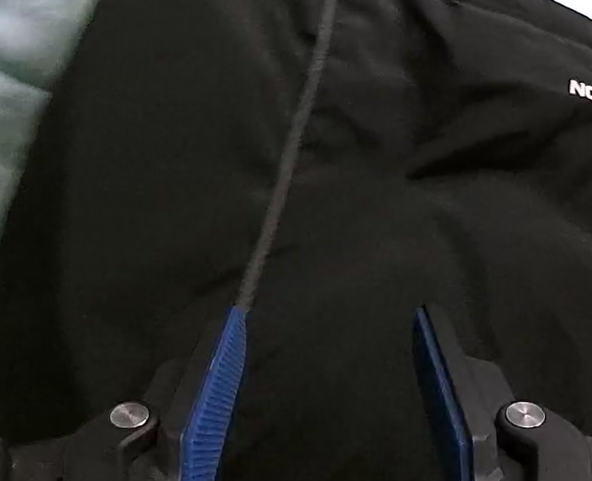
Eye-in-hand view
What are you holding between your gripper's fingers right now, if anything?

Nothing; the jaws are open.

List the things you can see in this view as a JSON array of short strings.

["black fabric item", "grey strip on the fabric", "white lettering", "pale greenish-grey material", "gripper fingers with blue pads"]

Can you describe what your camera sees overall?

A piece of black fabric, which looks like a garment, fills most of the view, with a thin grey strip running down it and white lettering partly visible at the right edge. Pale greenish-grey material shows at the upper left. My open gripper, with blue ribbed pads on its fingers, reaches in from the bottom.

Can you estimate how far the black jacket seen at (428, 196) is from the spot at (53, 10)?

17.5 centimeters.

From the camera's point of view, is the spot at (283, 411) or the black jacket seen at (428, 196) farther away?

The black jacket seen at (428, 196).

